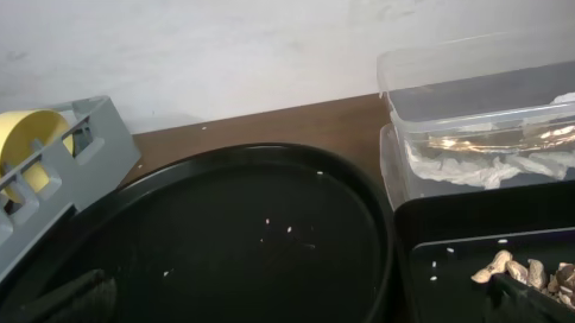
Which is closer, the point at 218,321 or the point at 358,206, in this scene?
the point at 218,321

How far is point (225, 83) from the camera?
24.42 inches

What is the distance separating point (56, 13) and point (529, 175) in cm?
66.8

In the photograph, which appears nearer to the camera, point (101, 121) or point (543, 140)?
point (543, 140)

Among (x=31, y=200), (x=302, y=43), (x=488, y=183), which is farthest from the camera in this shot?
(x=302, y=43)

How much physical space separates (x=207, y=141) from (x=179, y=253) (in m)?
0.245

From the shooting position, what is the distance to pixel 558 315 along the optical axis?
69 mm

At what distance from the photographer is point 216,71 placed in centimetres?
61.1

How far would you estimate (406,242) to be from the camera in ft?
1.036

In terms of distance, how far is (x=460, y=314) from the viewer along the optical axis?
26.1cm

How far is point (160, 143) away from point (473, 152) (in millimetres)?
465

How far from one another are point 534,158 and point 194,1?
478mm

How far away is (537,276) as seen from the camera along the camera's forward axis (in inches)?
10.32

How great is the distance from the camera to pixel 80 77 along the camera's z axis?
0.641 meters

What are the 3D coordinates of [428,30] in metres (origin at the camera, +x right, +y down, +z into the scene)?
(0.203, -0.189, 0.544)

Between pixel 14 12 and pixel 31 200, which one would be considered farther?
pixel 14 12

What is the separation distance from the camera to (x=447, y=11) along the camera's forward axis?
0.528m

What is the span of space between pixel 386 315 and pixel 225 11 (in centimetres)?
46.6

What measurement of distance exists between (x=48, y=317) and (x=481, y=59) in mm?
611

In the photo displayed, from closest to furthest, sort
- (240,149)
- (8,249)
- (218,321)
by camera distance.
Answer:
(218,321) → (8,249) → (240,149)

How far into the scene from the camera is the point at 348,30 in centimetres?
55.6

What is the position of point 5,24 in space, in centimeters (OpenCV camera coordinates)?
(-44.5, -21.7, 60.8)

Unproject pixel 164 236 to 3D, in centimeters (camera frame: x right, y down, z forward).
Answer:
(-12.8, 7.8, 40.7)
